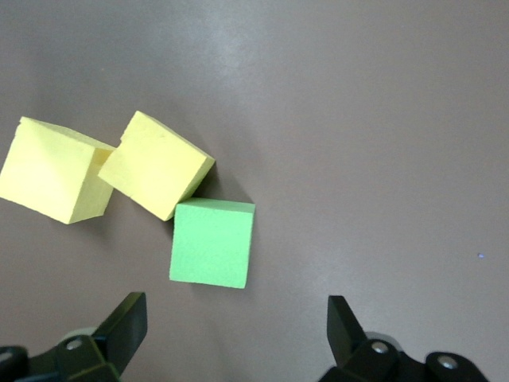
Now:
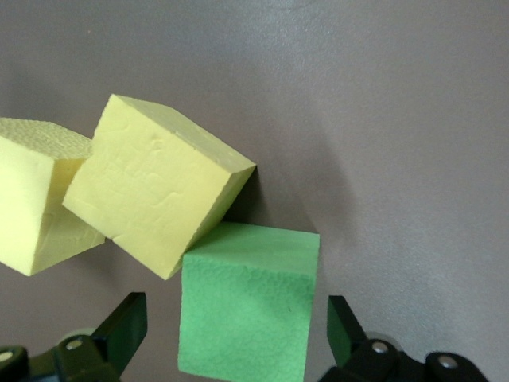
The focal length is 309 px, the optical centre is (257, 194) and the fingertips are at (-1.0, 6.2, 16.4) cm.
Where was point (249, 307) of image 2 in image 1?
[215, 234]
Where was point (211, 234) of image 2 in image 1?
[189, 199]
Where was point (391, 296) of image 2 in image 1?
[297, 239]
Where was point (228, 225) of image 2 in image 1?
[198, 198]
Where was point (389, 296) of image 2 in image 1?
[295, 239]
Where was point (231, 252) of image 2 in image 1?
[203, 205]
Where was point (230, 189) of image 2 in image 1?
[202, 170]
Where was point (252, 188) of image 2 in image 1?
[212, 175]
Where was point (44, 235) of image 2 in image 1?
[80, 197]
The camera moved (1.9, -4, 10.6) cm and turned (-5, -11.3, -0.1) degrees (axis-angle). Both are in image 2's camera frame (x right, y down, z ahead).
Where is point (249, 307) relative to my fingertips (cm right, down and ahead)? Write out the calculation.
In image 1: (215, 234)
Lens distortion: small
Without the rotation = (215, 234) rotated by (5, 11.3, 0.1) degrees = (276, 207)
Parallax in y = 207 - 307 = -100 px
Pixels from centre = 207 - 194 = 13 px
Depth = (focal length * move down - pixels from centre * move ahead) / parallax = (309 * (-4) - 13 * 10.6) / (-100) = (-1236 - 137.8) / (-100) = -1373.8 / (-100) = 13.7 cm
Right of the camera = (x - centre x) * depth / focal length = (249 - 257) * 13.7 / 309 = -0.4 cm
Down from the camera = (y - centre y) * depth / focal length = (307 - 194) * 13.7 / 309 = 5.0 cm
Offset = (right, down, depth) - fingertips = (-0.4, 5.0, 13.7) - (-1.0, 6.2, 16.4) = (0.6, -1.2, -2.7) cm
Between the fingers? maybe
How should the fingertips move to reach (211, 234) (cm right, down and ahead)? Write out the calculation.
In image 1: (189, 199)
Lens distortion: small
Without the rotation = (189, 199) rotated by (5, 11.3, 0.1) degrees = (251, 172)
Parallax in y = 172 - 234 = -62 px
Pixels from centre = 172 - 194 = -22 px
Depth = (focal length * move down - pixels from centre * move ahead) / parallax = (309 * (-4) - (-22) * 10.6) / (-62) = (-1236 - (-233.2)) / (-62) = -1002.8 / (-62) = 16.2 cm
Right of the camera = (x - centre x) * depth / focal length = (211 - 257) * 16.2 / 309 = -2.4 cm
Down from the camera = (y - centre y) * depth / focal length = (234 - 194) * 16.2 / 309 = 2.1 cm
Offset = (right, down, depth) - fingertips = (-2.4, 2.1, 16.2) - (-1.0, 6.2, 16.4) = (-1.4, -4.1, -0.2) cm
Between the fingers? no
